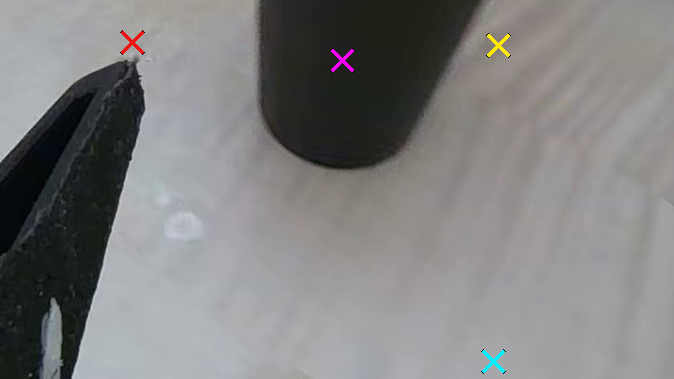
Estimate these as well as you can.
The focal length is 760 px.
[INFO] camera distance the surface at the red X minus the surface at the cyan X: 4.5 centimeters
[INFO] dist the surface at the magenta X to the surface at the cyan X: 10.9 centimeters
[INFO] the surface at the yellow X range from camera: 32.2 centimeters
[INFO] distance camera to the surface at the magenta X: 22.1 centimeters
